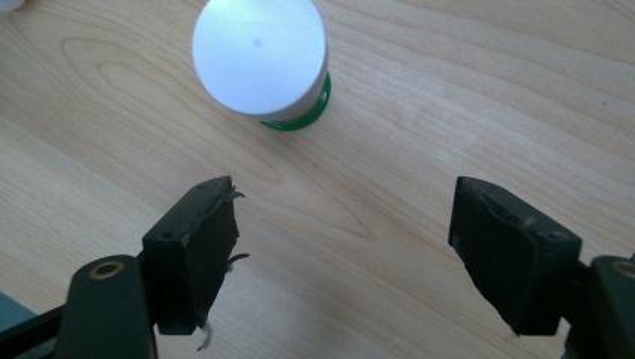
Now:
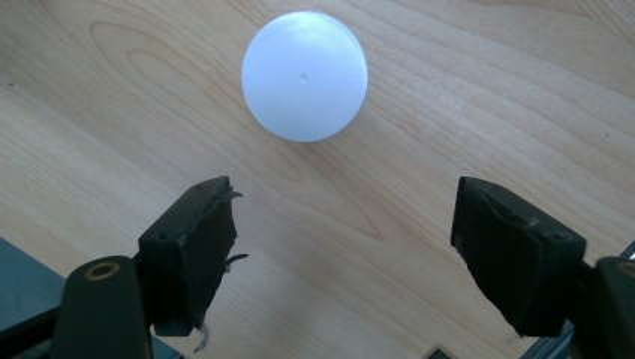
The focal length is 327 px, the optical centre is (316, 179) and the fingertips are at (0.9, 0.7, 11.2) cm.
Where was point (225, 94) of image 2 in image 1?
[196, 97]
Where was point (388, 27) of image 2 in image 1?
[356, 15]
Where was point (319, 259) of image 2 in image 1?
[307, 267]
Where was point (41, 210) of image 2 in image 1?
[8, 236]
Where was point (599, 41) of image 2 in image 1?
[576, 8]
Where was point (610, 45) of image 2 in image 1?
[589, 11]
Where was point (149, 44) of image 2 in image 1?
[118, 54]
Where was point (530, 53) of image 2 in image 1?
[506, 26]
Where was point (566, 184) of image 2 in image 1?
[570, 161]
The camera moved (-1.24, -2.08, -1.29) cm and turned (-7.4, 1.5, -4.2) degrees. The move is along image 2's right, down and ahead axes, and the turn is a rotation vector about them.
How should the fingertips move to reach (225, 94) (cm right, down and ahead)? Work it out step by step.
Same point in image 1: (196, 97)
Lens distortion: small
Without the rotation = (196, 97) rotated by (7.4, -1.5, 4.2) degrees = (189, 40)
Shift in y = 40 - 94 = -54 px
Pixels from centre = 40 - 179 = -139 px
Depth = (focal length * move down - pixels from centre * move ahead) / shift = (327 * (-2.08) - (-139) * (-1.29)) / (-54) = (-680.16 - 179.31) / (-54) = -859.47 / (-54) = 15.9 cm
Right of the camera = (x - centre x) * depth / focal length = (225 - 316) * 15.9 / 327 = -4.4 cm
Down from the camera = (y - centre y) * depth / focal length = (94 - 179) * 15.9 / 327 = -4.1 cm
Offset = (right, down, depth) - fingertips = (-4.4, -4.1, 15.9) - (0.9, 0.7, 11.2) = (-5.3, -4.8, 4.7) cm
Is that point where the fingertips would close? no
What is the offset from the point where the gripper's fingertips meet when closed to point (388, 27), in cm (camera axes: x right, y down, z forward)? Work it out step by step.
Same point in image 1: (356, 15)
Lens distortion: small
Without the rotation = (356, 15) rotated by (7.4, -1.5, 4.2) degrees = (364, -38)
Shift in y = -38 - 27 = -65 px
Pixels from centre = -38 - 179 = -217 px
Depth = (focal length * move down - pixels from centre * move ahead) / shift = (327 * (-2.08) - (-217) * (-1.29)) / (-65) = (-680.16 - 279.93) / (-65) = -960.09 / (-65) = 14.8 cm
Right of the camera = (x - centre x) * depth / focal length = (388 - 316) * 14.8 / 327 = 3.3 cm
Down from the camera = (y - centre y) * depth / focal length = (27 - 179) * 14.8 / 327 = -6.9 cm
Offset = (right, down, depth) - fingertips = (3.3, -6.9, 14.8) - (0.9, 0.7, 11.2) = (2.4, -7.6, 3.6) cm
Is that point where the fingertips would close? no
